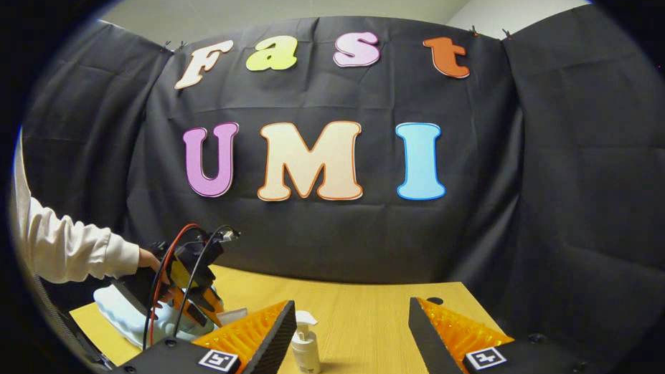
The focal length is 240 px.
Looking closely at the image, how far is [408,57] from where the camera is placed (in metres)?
0.823

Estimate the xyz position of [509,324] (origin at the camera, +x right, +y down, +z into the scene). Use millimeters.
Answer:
(734, 655, 569)

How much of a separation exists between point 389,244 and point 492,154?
1.802ft

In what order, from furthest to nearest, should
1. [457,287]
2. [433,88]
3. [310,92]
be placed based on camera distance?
[310,92] → [433,88] → [457,287]

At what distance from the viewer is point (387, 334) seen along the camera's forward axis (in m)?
0.446

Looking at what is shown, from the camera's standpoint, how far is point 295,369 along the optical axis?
1.049 feet

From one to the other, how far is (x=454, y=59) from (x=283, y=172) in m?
0.928

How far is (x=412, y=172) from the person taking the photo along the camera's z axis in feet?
2.480

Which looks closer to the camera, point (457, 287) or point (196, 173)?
point (457, 287)

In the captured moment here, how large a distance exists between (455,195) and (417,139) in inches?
10.50

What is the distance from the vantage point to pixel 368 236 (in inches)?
29.72

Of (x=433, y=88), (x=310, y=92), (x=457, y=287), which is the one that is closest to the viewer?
(x=457, y=287)

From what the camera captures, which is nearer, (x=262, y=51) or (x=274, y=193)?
(x=274, y=193)

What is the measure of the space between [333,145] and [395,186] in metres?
0.281

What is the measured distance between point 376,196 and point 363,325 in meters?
0.469

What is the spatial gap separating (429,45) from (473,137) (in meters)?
0.559

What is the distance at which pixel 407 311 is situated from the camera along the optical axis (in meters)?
0.548

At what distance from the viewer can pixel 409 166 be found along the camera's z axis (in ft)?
2.501

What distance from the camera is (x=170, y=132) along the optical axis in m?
0.888

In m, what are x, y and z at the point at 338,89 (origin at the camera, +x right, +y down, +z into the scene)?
(0.018, -0.467, 0.880)

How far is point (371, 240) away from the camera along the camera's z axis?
29.65 inches

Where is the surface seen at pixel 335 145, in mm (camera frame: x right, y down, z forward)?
(9, -174, 821)

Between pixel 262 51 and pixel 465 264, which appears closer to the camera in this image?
pixel 465 264
